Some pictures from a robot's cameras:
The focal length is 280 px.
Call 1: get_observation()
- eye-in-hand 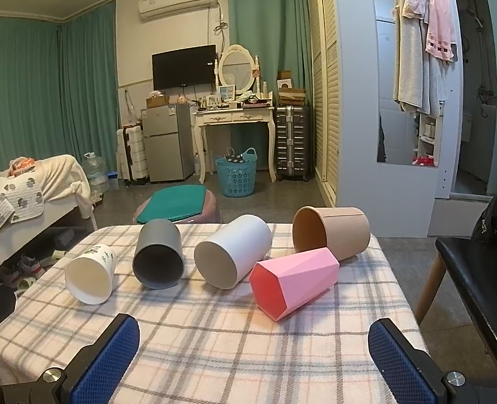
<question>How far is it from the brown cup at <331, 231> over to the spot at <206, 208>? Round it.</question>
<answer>My estimate is 49 centimetres.</answer>
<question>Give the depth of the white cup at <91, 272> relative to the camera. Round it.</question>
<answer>The camera is 32 centimetres from the white cup at <91, 272>.</answer>
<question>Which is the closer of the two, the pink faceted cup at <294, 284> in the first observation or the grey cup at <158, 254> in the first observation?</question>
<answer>That would be the pink faceted cup.</answer>
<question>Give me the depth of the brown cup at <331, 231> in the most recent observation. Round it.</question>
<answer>Its depth is about 34 centimetres.</answer>
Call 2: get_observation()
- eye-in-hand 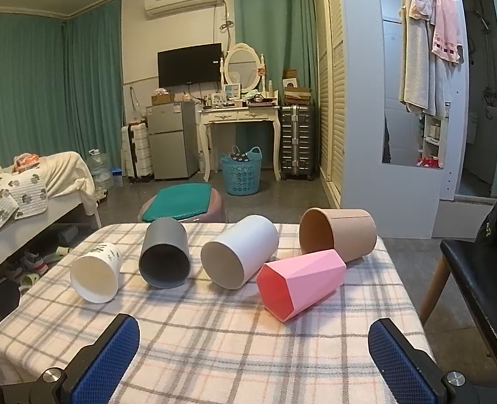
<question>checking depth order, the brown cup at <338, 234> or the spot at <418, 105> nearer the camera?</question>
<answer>The brown cup at <338, 234>, I think.</answer>
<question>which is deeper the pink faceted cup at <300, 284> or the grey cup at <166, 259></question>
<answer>The grey cup sits farther back.</answer>
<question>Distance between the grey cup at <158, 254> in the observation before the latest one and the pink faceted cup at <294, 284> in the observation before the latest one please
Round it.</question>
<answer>Around 23 centimetres, point to point.</answer>
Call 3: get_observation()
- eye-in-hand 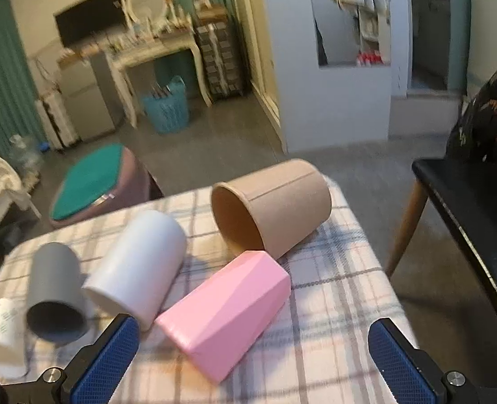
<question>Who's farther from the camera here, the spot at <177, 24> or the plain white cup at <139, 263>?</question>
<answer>The more distant is the spot at <177, 24>.</answer>
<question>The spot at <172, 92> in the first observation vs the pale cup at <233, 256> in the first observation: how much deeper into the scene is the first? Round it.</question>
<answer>by 253 centimetres</answer>
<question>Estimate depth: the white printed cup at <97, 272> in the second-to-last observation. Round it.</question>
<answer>32 centimetres.</answer>
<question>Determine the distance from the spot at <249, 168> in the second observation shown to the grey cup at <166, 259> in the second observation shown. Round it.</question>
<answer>Around 182 centimetres, point to point.</answer>
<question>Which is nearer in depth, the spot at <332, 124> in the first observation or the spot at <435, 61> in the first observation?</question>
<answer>It's the spot at <435, 61> in the first observation.</answer>
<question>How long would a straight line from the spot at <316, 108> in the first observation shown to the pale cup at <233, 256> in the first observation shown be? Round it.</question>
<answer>I'd say 243 centimetres.</answer>
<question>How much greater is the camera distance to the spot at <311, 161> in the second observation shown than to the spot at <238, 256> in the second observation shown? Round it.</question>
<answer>Around 221 centimetres, I think.</answer>
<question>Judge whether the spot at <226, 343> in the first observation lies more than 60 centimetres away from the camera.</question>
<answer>no</answer>
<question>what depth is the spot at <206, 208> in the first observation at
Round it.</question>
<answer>About 77 centimetres from the camera.</answer>
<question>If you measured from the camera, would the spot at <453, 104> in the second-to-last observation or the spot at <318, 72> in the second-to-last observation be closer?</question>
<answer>The spot at <453, 104> in the second-to-last observation is the nearer one.</answer>
